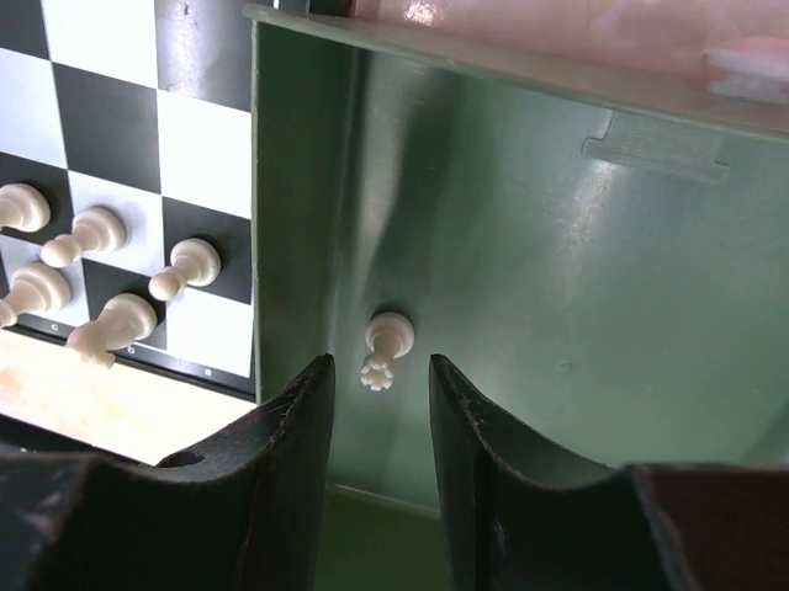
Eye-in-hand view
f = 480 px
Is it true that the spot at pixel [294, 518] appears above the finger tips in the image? No
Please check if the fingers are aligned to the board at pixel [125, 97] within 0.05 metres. No
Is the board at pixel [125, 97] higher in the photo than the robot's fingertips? Yes
